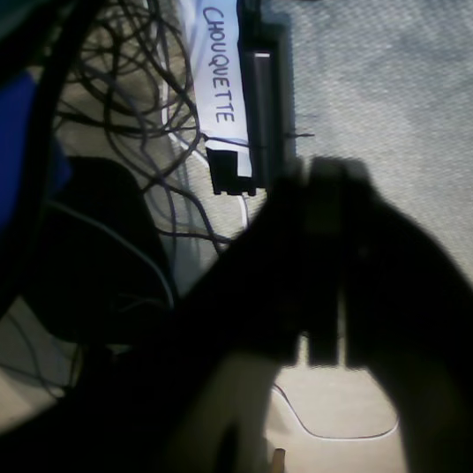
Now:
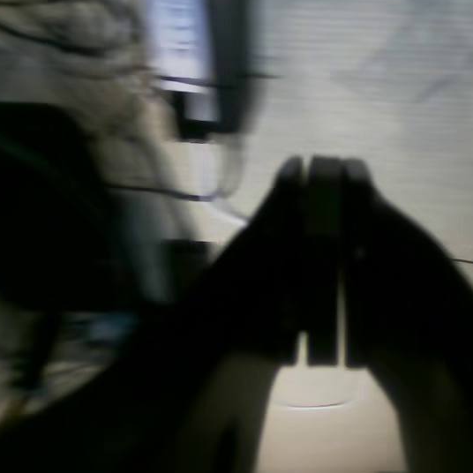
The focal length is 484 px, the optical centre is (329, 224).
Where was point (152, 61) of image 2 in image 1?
[199, 124]
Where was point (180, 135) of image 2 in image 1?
[228, 189]
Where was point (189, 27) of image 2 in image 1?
[231, 94]
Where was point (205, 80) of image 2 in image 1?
[245, 141]
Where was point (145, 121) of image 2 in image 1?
[189, 176]
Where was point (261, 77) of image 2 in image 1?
[296, 136]
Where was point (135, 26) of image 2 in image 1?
[183, 93]
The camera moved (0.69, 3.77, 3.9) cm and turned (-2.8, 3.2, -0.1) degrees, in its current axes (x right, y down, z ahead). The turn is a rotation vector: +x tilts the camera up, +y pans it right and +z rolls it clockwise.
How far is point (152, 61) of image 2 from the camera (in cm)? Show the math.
In image 1: (199, 124)
Lens distortion: small
Without the rotation = (199, 124) rotated by (2.8, -3.2, 0.1) degrees = (168, 97)
Parallax in y = 97 - 61 = 36 px
Pixels from centre = 97 - 224 = -127 px
Depth = (focal length * move down - pixels from centre * move ahead) / parallax = (484 * 3.77 - (-127) * 3.9) / 36 = (1824.68 - (-495.3)) / 36 = 2319.98 / 36 = 64.4 cm
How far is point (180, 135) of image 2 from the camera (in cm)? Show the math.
In image 1: (228, 189)
Lens distortion: small
Without the rotation = (228, 189) rotated by (2.8, -3.2, 0.1) degrees = (199, 164)
Parallax in y = 164 - 135 = 29 px
Pixels from centre = 164 - 224 = -60 px
Depth = (focal length * move down - pixels from centre * move ahead) / parallax = (484 * 3.77 - (-60) * 3.9) / 29 = (1824.68 - (-234)) / 29 = 2058.68 / 29 = 71.0 cm
